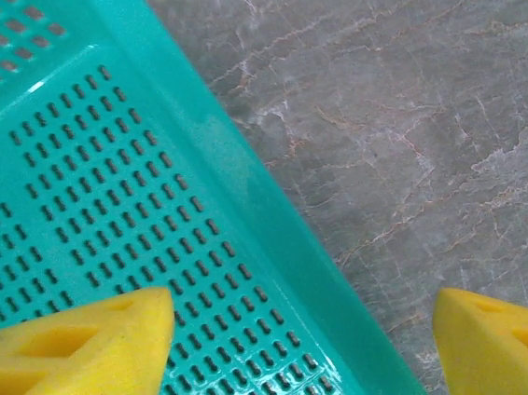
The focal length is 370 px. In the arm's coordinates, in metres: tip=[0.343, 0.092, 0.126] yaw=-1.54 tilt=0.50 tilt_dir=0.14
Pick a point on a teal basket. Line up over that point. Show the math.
Teal basket: at (135, 187)
Spot straight below the gripper: (304, 300)
Gap right in the picture ≈ -0.100 m
Gap up in the picture ≈ 0.029 m
Picture right, in the arm's axes = (cos(yaw), sin(yaw)) = (cos(-1.54), sin(-1.54)) = (0.031, -1.000)
Picture up, in the arm's axes = (-sin(yaw), cos(yaw)) = (1.000, 0.031)
Move = gap right * picture right + gap up * picture up = -0.100 * (0.031, -1.000) + 0.029 * (1.000, 0.031) = (0.026, 0.101) m
Target = tip + move = (0.343, 0.092) + (0.026, 0.101) = (0.369, 0.193) m
Distance to move = sqrt(0.026^2 + 0.101^2) = 0.104 m
Lined up to begin with (within 0.02 m)? 0.104 >= 0.02, so no
